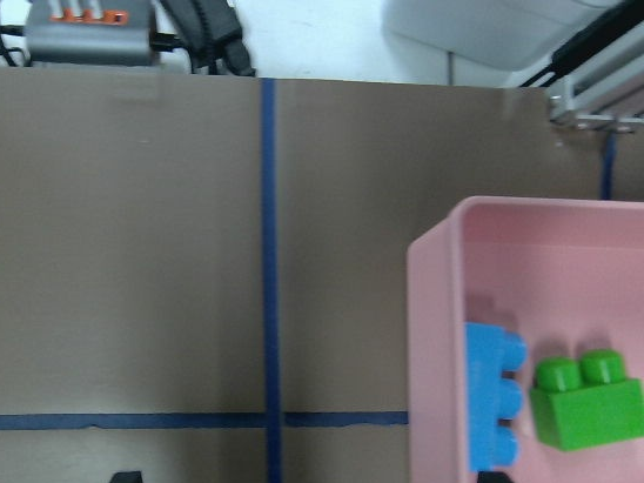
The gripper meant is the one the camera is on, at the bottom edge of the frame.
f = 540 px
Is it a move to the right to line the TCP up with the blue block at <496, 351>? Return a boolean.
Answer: true
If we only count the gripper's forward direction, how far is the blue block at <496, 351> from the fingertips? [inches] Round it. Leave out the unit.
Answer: 8
